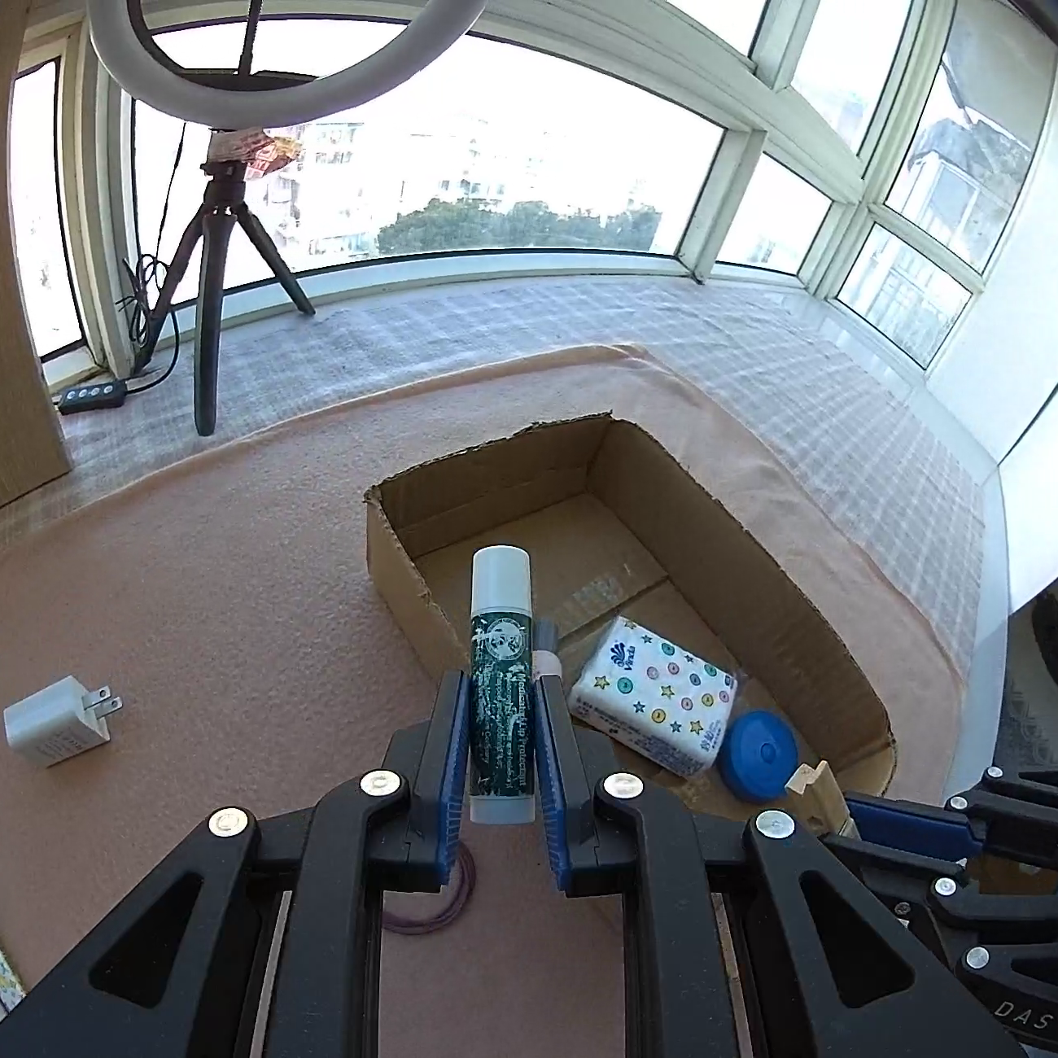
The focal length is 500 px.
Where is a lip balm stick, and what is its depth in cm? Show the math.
Pixel: (500, 684)
Edge pixels: (471, 685), (531, 684)
Span in pixels = sqrt((531 - 471)^2 + (685 - 684)^2) = 60 px
Actual span ≈ 1.4 cm
Depth = focal length * actual span / span in pixels = 500 * 1.4 / 60 = 11.7 cm
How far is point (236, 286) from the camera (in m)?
0.40
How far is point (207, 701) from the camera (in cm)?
20.2
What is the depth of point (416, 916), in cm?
16.7
